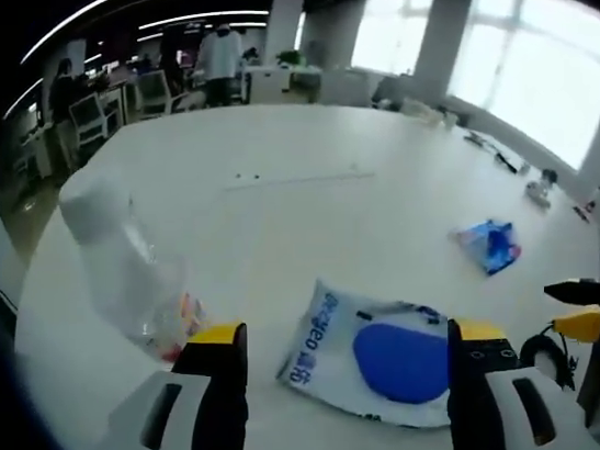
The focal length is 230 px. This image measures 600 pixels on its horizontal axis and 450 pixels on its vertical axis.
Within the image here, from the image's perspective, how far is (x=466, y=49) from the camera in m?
1.533

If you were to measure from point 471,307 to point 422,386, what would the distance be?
134 mm

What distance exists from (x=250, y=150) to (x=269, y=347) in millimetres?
411

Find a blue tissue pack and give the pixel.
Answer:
(489, 246)

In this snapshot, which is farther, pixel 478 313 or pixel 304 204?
pixel 304 204

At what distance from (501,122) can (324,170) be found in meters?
2.362

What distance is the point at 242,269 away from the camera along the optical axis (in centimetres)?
25.3

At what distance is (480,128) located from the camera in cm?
174.5

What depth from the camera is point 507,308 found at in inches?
8.19

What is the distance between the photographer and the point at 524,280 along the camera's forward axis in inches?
9.57

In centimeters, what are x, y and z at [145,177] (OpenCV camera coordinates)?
(-31.8, -9.3, 38.9)

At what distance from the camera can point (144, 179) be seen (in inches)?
15.05

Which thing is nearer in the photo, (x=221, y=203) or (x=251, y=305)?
(x=251, y=305)

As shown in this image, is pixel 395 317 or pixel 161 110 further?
pixel 161 110

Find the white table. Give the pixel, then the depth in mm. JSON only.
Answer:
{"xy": [294, 207], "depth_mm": 343}

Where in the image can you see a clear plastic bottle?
(119, 268)

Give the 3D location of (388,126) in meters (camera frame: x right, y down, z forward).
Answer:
(0.320, -0.369, 0.766)

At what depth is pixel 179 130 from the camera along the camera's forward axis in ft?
1.948

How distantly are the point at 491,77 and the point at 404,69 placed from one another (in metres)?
1.480

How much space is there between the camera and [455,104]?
1966mm
